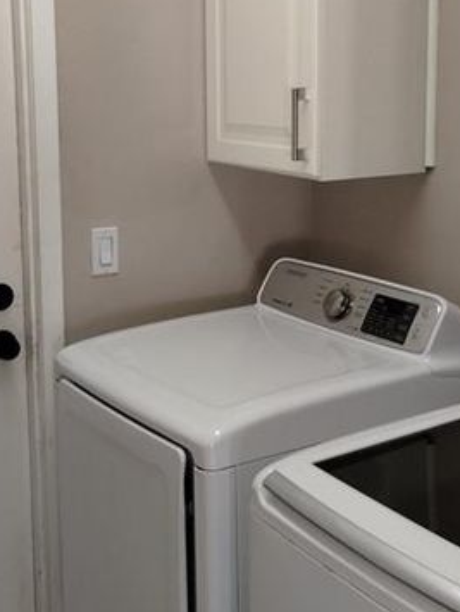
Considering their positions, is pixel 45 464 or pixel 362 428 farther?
pixel 45 464

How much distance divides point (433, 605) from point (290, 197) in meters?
1.57

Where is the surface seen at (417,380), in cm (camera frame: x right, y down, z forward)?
(37, 15, 204)

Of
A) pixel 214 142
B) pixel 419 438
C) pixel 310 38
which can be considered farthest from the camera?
pixel 214 142

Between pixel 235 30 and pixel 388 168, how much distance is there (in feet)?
1.57

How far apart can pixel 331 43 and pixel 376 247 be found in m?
0.62

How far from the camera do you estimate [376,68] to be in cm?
221

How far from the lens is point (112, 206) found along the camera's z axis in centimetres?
245

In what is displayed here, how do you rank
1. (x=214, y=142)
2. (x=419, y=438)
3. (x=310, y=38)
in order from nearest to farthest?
(x=419, y=438)
(x=310, y=38)
(x=214, y=142)

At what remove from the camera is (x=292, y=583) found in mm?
1562

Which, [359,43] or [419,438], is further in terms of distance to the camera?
[359,43]

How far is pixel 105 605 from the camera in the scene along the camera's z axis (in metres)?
2.16

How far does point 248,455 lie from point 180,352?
456 mm

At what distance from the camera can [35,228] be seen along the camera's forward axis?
92.4 inches

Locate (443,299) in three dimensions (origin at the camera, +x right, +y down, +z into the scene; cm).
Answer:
(45, -1, 216)

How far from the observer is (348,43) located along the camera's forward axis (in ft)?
7.06

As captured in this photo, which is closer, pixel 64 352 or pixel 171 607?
pixel 171 607

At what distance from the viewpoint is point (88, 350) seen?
223 centimetres

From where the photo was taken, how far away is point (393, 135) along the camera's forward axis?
2287mm

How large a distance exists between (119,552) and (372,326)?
2.33 feet

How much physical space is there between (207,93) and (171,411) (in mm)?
963

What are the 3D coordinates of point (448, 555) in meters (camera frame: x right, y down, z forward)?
(0.29, 0.33, 1.35)

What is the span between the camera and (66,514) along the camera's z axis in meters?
2.32
